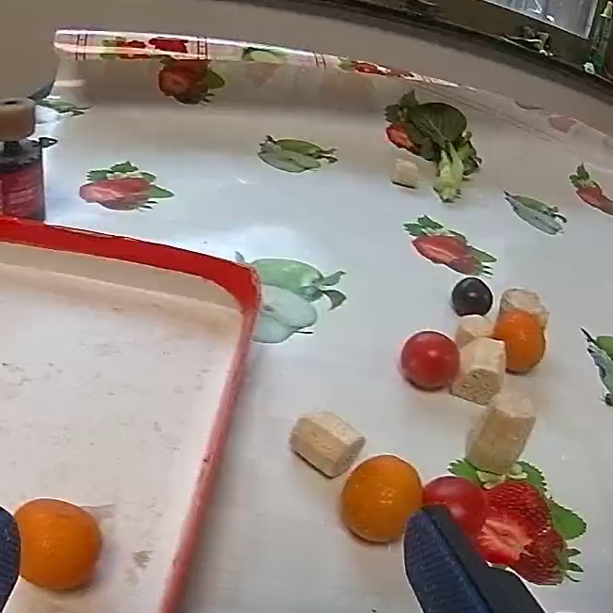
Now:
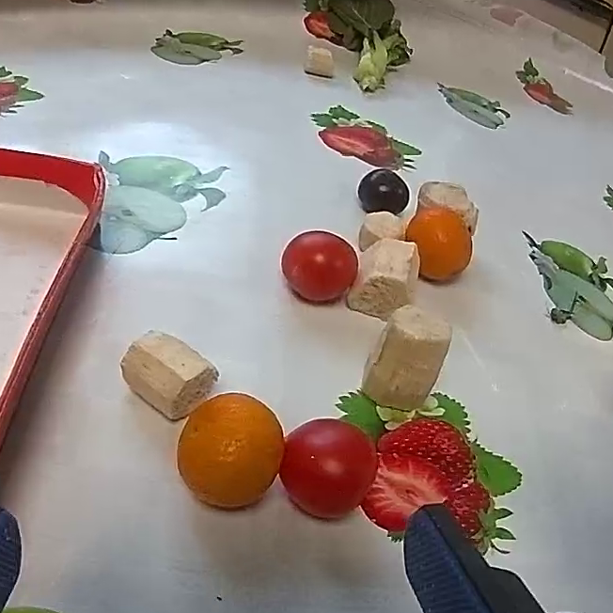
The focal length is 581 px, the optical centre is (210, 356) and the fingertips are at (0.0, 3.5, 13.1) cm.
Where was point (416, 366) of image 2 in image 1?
[509, 438]
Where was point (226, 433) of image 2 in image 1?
[385, 483]
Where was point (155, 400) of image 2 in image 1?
[318, 461]
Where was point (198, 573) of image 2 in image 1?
[357, 592]
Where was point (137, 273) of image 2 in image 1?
[284, 360]
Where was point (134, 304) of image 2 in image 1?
[286, 386]
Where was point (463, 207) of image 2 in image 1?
[537, 310]
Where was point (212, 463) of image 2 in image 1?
[376, 507]
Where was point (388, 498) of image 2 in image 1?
[490, 539]
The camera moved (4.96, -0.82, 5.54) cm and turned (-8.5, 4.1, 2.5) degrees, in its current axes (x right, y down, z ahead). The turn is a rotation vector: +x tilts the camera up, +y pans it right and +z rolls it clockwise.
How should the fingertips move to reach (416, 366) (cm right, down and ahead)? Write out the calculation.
Same point in image 1: (509, 438)
Lens distortion: too large to triangulate
Depth by eye ≈ 20.9 cm
Right of the camera ≈ 7.8 cm
Down from the camera ≈ 0.4 cm
Offset = (right, down, depth) - fingertips = (7.8, 0.4, 20.9) - (0.0, 3.5, 13.1) = (7.8, -3.1, 7.8) cm
Is that point where the fingertips would close? no
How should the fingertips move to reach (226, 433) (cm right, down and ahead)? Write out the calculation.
Same point in image 1: (385, 483)
Lens distortion: too large to triangulate
Depth by eye ≈ 17.1 cm
Right of the camera = (x - centre x) * depth / focal length = (226 - 210) * 17.1 / 581 = 0.5 cm
Down from the camera = (y - centre y) * depth / focal length = (433 - 356) * 17.1 / 581 = 2.3 cm
Offset = (right, down, depth) - fingertips = (0.5, 2.3, 17.1) - (0.0, 3.5, 13.1) = (0.5, -1.2, 4.0) cm
Is that point where the fingertips would close? no
